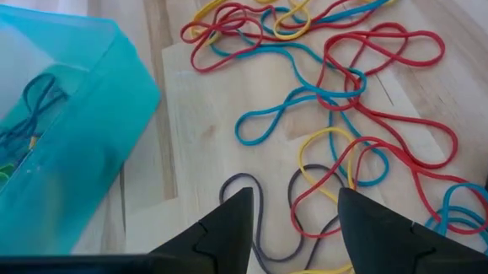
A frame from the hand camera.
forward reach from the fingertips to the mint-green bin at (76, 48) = 16.1cm.
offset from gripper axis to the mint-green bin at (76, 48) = Left 18.6cm and up 6.0cm.
